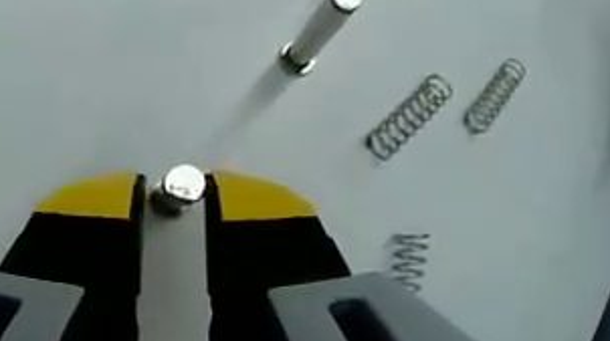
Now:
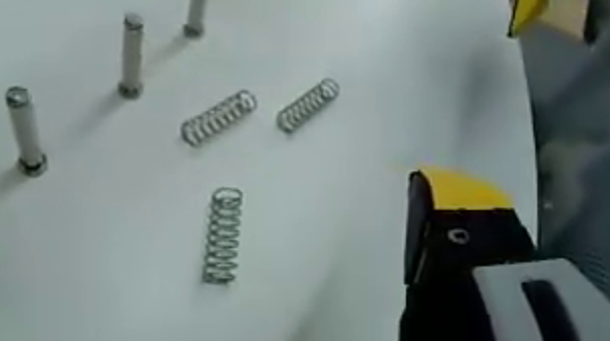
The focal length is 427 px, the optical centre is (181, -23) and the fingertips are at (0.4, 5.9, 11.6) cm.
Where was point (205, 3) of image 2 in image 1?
out of view
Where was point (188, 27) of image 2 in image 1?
out of view
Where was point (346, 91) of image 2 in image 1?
[529, 70]
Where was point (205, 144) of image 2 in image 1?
[394, 154]
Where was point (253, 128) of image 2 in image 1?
[440, 127]
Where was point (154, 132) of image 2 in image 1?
[331, 131]
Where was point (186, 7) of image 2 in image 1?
out of view
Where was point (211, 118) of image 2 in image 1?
[403, 119]
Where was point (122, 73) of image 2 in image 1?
[291, 43]
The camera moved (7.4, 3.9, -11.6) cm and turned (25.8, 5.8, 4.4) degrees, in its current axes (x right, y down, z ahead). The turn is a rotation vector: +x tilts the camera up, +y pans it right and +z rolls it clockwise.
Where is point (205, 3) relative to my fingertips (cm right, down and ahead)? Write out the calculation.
In image 1: out of view, so can't triangulate
Depth by eye ≈ 31.7 cm
Right of the camera = (x − centre x) × depth / focal length = (205 − 181) × 31.7 / 427 = 1.8 cm
Down from the camera = (y − centre y) × depth / focal length = (3 − (-23)) × 31.7 / 427 = 1.9 cm
From the fingertips = (right, down, depth) − fingertips = (1.8, 1.9, 31.7) − (0.4, 5.9, 11.6) = (1.4, -4.0, 20.1) cm
Between the fingers? no
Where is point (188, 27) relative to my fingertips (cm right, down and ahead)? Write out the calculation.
In image 1: out of view, so can't triangulate
Depth by eye ≈ 32.9 cm
Right of the camera = (x − centre x) × depth / focal length = (188 − 181) × 32.9 / 427 = 0.5 cm
Down from the camera = (y − centre y) × depth / focal length = (27 − (-23)) × 32.9 / 427 = 3.9 cm
From the fingertips = (right, down, depth) − fingertips = (0.5, 3.9, 32.9) − (0.4, 5.9, 11.6) = (0.1, -2.0, 21.3) cm
Between the fingers? no
